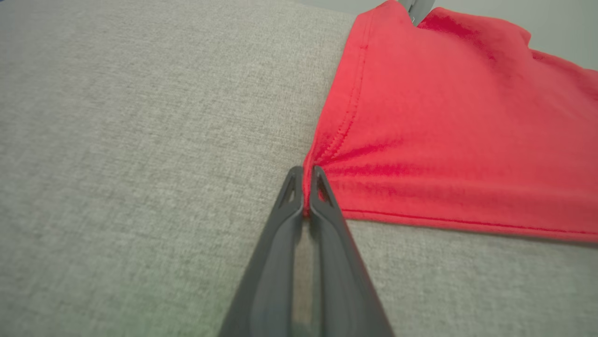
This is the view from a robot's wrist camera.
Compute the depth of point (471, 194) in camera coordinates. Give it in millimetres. 104 millimetres.
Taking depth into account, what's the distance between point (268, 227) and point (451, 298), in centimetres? 7.2 centimetres.
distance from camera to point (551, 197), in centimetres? 10.6 centimetres.
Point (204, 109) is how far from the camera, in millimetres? 118 millimetres.
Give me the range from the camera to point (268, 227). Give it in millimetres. 71 millimetres.
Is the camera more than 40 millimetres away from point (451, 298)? Yes.
